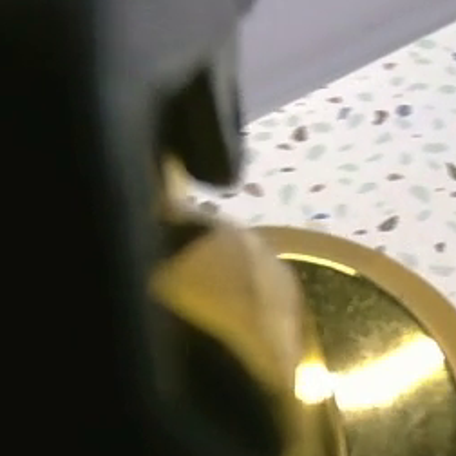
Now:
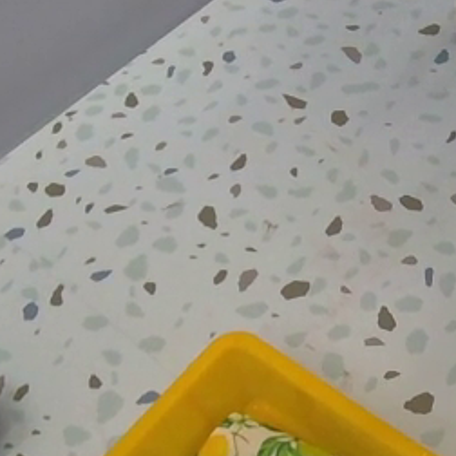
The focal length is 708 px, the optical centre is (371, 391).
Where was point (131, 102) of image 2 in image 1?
[299, 136]
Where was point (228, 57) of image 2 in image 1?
[403, 110]
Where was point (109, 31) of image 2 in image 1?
[296, 60]
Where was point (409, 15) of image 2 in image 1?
out of view
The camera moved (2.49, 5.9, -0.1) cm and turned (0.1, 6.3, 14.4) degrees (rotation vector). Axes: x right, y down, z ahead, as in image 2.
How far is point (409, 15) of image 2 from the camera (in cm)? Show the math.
Match in image 1: out of view, so can't triangulate
Depth ≈ 63.8 cm
